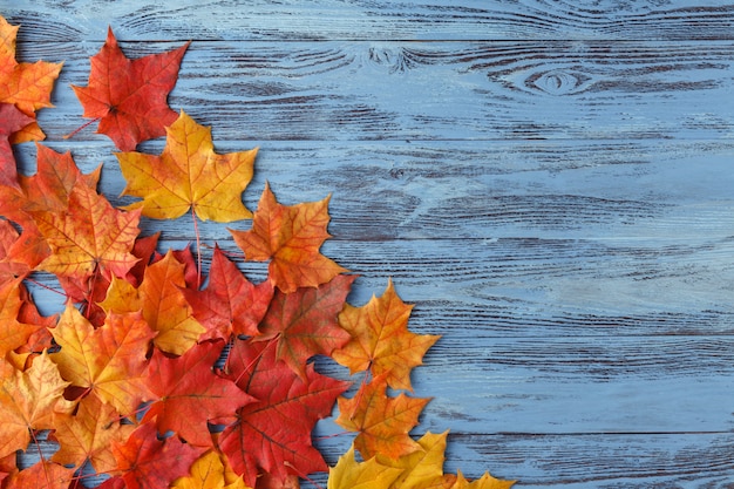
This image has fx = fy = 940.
Question: Quick check: how far is the crimson maple leaf near 130,93 from the maple leaf stem near 197,249?
A. 65 centimetres B. 30 centimetres C. 14 centimetres
Answer: C

Question: depth from camera for the crimson maple leaf near 130,93
A. 79 centimetres B. 161 centimetres
Answer: A

Question: At what distance from the camera does the maple leaf stem near 197,249 appear?
A. 164 centimetres B. 688 centimetres C. 80 centimetres D. 336 centimetres
Answer: C

